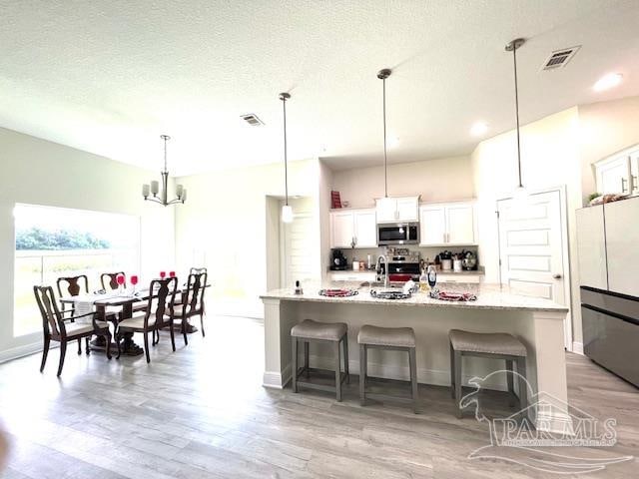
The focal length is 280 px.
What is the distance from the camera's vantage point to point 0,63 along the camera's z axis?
2270mm

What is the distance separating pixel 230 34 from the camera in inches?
79.4

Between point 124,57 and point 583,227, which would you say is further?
point 583,227

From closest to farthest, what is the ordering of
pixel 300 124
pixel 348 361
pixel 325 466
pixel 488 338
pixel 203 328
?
1. pixel 325 466
2. pixel 488 338
3. pixel 348 361
4. pixel 300 124
5. pixel 203 328

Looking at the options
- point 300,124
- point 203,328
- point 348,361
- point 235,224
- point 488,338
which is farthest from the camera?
point 235,224

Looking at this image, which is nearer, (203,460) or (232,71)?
(203,460)

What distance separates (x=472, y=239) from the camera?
15.2 feet

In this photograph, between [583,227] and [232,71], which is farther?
[583,227]

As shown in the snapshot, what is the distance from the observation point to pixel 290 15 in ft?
6.13

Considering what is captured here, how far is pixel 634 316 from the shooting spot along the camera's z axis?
97.7 inches

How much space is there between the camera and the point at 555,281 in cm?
350

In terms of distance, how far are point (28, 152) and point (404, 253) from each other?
5.81 meters

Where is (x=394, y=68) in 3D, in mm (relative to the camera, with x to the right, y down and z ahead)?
(657, -1492, 2445)

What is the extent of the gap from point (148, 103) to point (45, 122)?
155cm

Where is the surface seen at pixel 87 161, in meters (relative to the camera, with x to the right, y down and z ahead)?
(-3.66, -1.24, 4.43)

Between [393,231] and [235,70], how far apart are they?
355 cm

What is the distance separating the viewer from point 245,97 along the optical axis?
2867mm

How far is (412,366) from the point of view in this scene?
2199 millimetres

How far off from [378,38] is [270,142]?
2362mm

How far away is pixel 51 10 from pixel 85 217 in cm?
369

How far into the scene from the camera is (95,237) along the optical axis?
4734 millimetres

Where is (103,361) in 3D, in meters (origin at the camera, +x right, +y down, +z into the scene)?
(-2.63, 1.49, 3.41)

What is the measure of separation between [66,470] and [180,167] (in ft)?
15.2
